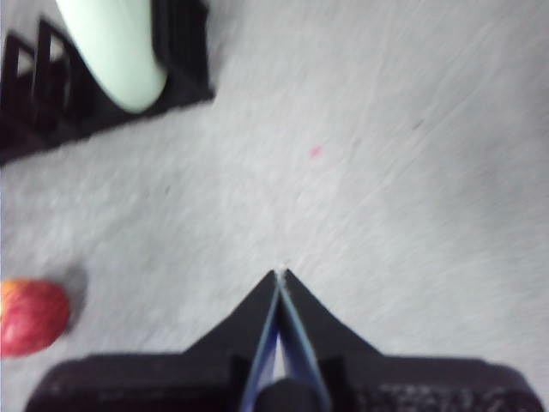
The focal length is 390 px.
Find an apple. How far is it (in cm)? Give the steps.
Location: (30, 317)
Endpoints: (35, 279), (35, 352)
Apparent span = 352 - 279 = 73 px
Physical span ≈ 6.8 cm
Depth = focal length · physical span / apparent span = 390 · 6.8 / 73 = 36.3 cm
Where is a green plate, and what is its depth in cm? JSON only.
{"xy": [112, 47], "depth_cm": 28.5}
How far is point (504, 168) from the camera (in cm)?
29.5
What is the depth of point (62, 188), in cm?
45.3
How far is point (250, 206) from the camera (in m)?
0.362
